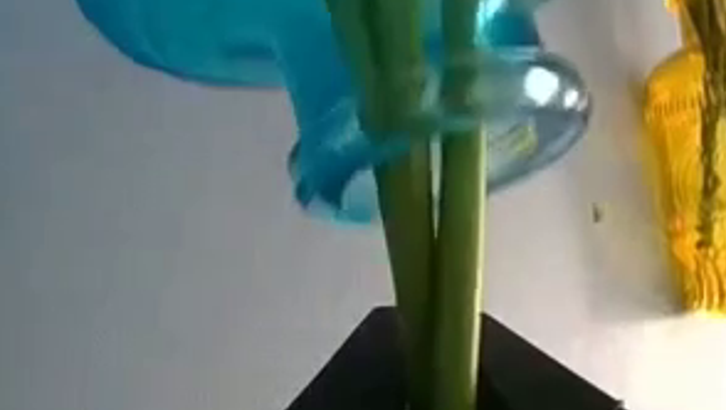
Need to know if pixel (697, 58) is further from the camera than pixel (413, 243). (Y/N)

Y

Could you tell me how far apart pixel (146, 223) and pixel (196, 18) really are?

2.0 inches

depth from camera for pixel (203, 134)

5.3 inches

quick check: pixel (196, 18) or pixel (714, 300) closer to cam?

Pixel (196, 18)

